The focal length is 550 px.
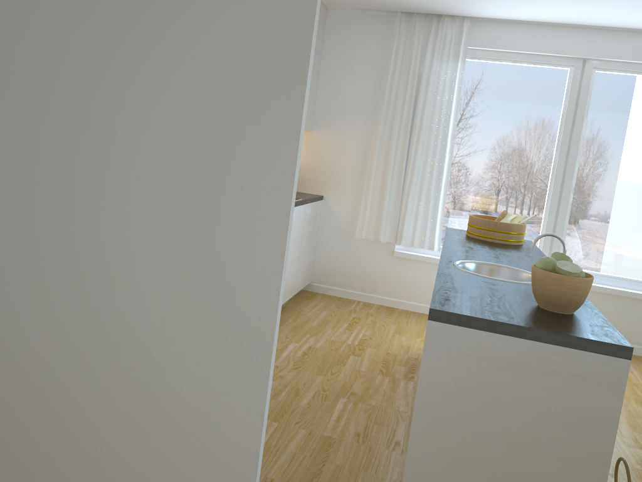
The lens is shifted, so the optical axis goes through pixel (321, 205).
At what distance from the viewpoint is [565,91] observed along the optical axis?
16.0 ft

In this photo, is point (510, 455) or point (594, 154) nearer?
point (510, 455)

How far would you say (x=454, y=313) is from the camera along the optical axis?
1761 mm

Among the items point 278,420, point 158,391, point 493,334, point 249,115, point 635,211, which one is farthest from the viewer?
point 635,211

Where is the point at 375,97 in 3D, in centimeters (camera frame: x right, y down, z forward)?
(51, -101, 518)

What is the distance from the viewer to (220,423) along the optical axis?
99cm

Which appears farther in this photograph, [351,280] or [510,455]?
[351,280]

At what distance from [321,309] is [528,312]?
3.13 meters

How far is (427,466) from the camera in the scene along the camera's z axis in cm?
182

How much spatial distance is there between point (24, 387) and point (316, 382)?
8.05 ft

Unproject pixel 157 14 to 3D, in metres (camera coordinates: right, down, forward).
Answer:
(-0.28, -0.33, 0.96)

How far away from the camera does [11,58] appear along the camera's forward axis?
1.04 m

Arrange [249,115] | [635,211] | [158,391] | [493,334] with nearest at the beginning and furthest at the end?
[249,115] < [158,391] < [493,334] < [635,211]

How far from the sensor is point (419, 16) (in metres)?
4.98

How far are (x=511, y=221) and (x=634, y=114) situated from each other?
188cm

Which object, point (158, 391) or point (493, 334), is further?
point (493, 334)

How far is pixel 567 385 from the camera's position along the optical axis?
1694 mm

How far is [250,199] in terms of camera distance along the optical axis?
3.10ft

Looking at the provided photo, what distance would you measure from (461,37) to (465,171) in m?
1.20

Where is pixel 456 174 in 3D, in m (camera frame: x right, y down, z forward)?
(1.26, -0.29, 5.15)

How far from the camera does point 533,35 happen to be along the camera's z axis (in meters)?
4.81

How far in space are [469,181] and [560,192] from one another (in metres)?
0.79

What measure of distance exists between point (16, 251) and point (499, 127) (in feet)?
15.1
